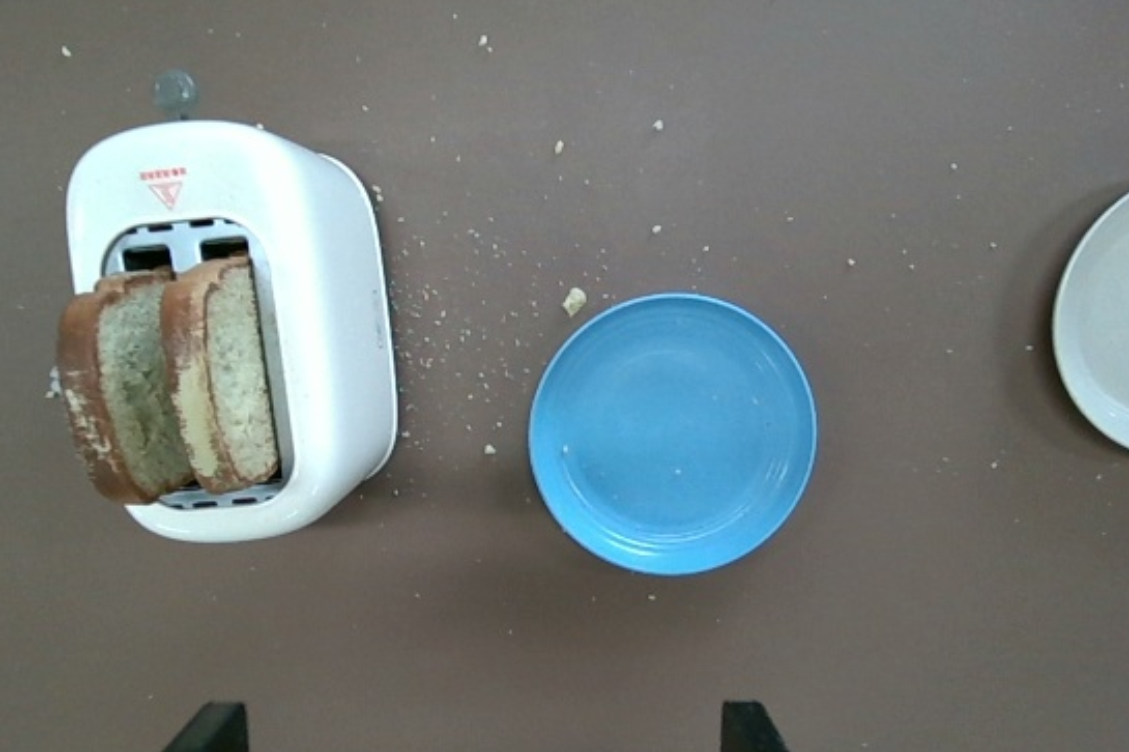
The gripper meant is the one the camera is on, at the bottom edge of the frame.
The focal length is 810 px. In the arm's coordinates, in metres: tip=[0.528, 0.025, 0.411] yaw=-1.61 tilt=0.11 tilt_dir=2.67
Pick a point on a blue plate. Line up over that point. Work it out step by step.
Blue plate: pixel (676, 411)
Going straight down, the gripper lands at: (549, 396)
Gap right in the image ≈ 0.089 m
Gap up in the image ≈ -0.014 m
Image right, in the arm's axes = (cos(yaw), sin(yaw)) = (cos(-1.61), sin(-1.61)) = (-0.039, -0.999)
Image up, in the arm's axes = (-sin(yaw), cos(yaw)) = (0.999, -0.039)
Move = gap right · image right + gap up · image up = 0.089 · (-0.039, -0.999) + (-0.014) · (0.999, -0.039) = (-0.017, -0.088) m
New position = tip + move = (0.528, 0.025) + (-0.017, -0.088) = (0.511, -0.063) m
Length of the move = √((-0.017)² + (-0.088)²) = 0.090 m
Lined up before the move (within 0.02 m)? 0.090 ≥ 0.02, so no
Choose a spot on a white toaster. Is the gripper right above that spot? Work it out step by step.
White toaster: pixel (183, 193)
Going straight down, the gripper lands at: (549, 396)
Gap right in the image ≈ -0.176 m
Gap up in the image ≈ 0.130 m
Image right, in the arm's axes = (cos(yaw), sin(yaw)) = (cos(-1.61), sin(-1.61)) = (-0.039, -0.999)
Image up, in the arm's axes = (-sin(yaw), cos(yaw)) = (0.999, -0.039)
Move = gap right · image right + gap up · image up = -0.176 · (-0.039, -0.999) + 0.130 · (0.999, -0.039) = (0.137, 0.171) m
New position = tip + move = (0.528, 0.025) + (0.137, 0.171) = (0.665, 0.196) m
Length of the move = √(0.137² + 0.171²) = 0.219 m
Lined up (within 0.02 m)? 0.219 ≥ 0.02, so no
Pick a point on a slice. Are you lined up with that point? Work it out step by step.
Slice: pixel (210, 307)
Going straight down, the gripper lands at: (549, 396)
Gap right in the image ≈ -0.140 m
Gap up in the image ≈ 0.076 m
Image right, in the arm's axes = (cos(yaw), sin(yaw)) = (cos(-1.61), sin(-1.61)) = (-0.039, -0.999)
Image up, in the arm's axes = (-sin(yaw), cos(yaw)) = (0.999, -0.039)
Move = gap right · image right + gap up · image up = -0.140 · (-0.039, -0.999) + 0.076 · (0.999, -0.039) = (0.081, 0.137) m
New position = tip + move = (0.528, 0.025) + (0.081, 0.137) = (0.609, 0.162) m
Length of the move = √(0.081² + 0.137²) = 0.159 m
Lined up (within 0.02 m)? 0.159 ≥ 0.02, so no
